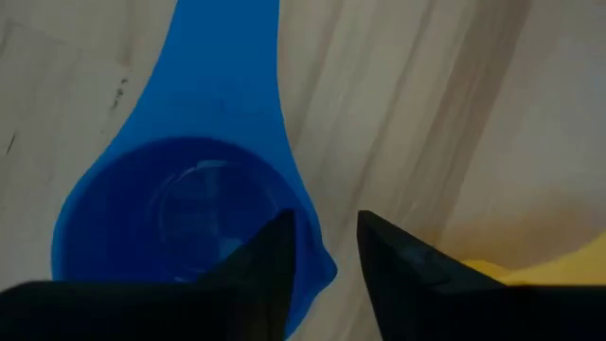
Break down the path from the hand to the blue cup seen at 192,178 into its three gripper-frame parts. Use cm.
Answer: 5.7 to the left, 1.0 up, 2.1 forward
